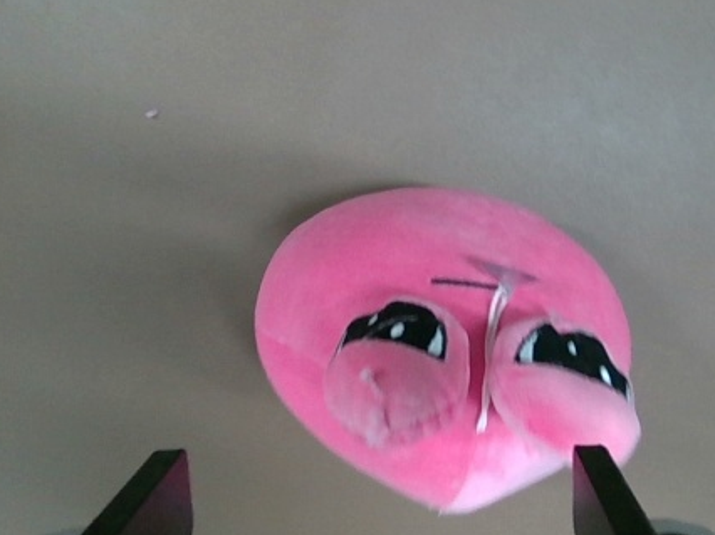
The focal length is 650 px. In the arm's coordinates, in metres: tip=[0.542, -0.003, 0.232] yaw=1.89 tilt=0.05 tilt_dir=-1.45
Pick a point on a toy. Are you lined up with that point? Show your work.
Toy: pixel (438, 306)
Going straight down, the gripper lands at: (394, 404)
Error right in the picture ≈ 0.014 m
Error up in the picture ≈ 0.019 m
Picture right, in the arm's axes = (cos(yaw), sin(yaw)) = (cos(1.89), sin(1.89)) = (-0.314, 0.949)
Picture up, in the arm's axes = (-sin(yaw), cos(yaw)) = (-0.949, -0.314)
Move = error right · picture right + error up · picture up = 0.014 · (-0.314, 0.949) + 0.019 · (-0.949, -0.314) = (-0.022, 0.007) m
New position = tip + move = (0.542, -0.003) + (-0.022, 0.007) = (0.520, 0.004) m
Distance to move = √((-0.022)² + 0.007²) = 0.023 m
Lined up (within 0.02 m)? 0.023 ≥ 0.02, so no
